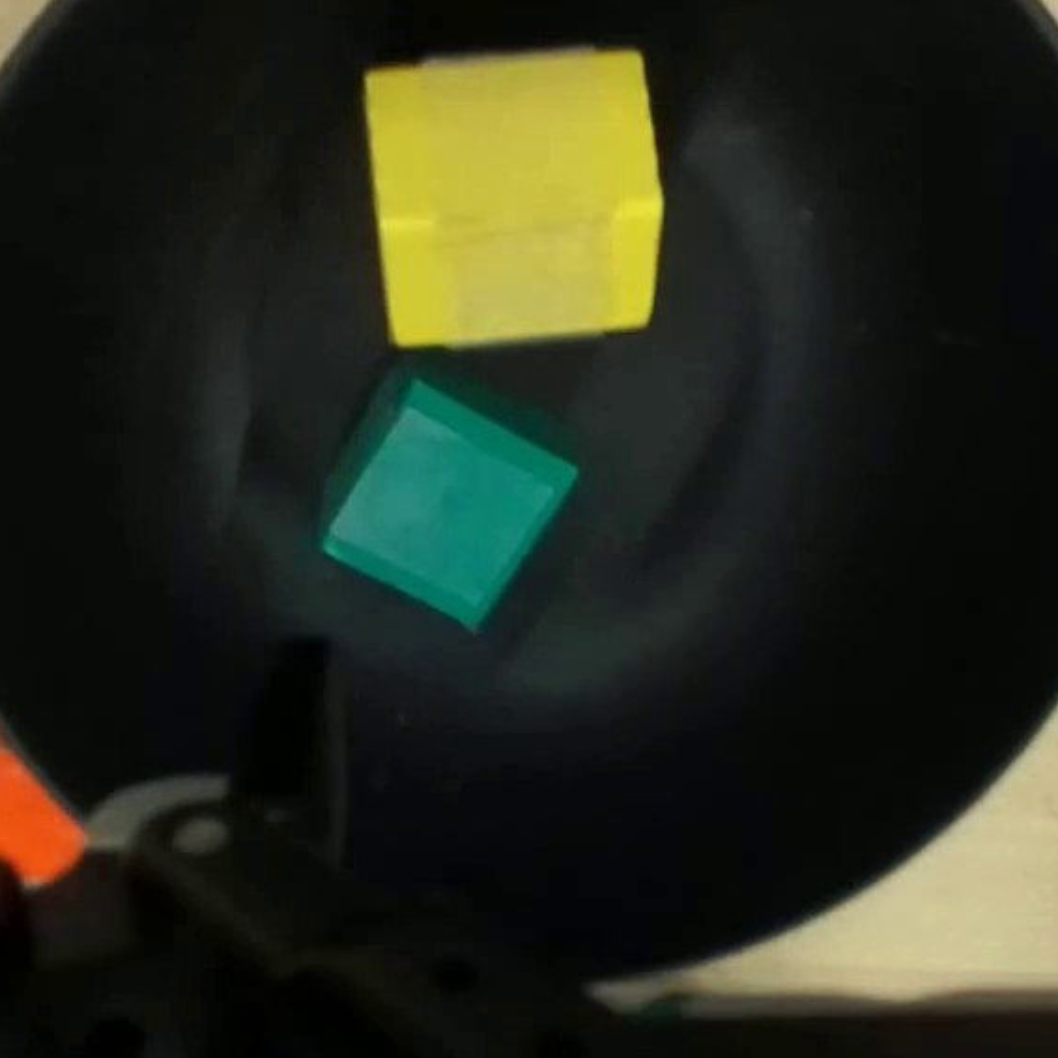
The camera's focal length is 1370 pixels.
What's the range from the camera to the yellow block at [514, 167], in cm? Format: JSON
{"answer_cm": 19.5}
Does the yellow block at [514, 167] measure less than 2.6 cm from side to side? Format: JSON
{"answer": false}
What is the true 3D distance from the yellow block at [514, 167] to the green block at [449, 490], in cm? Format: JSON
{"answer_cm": 5.3}
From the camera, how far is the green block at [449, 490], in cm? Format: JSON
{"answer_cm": 22.5}
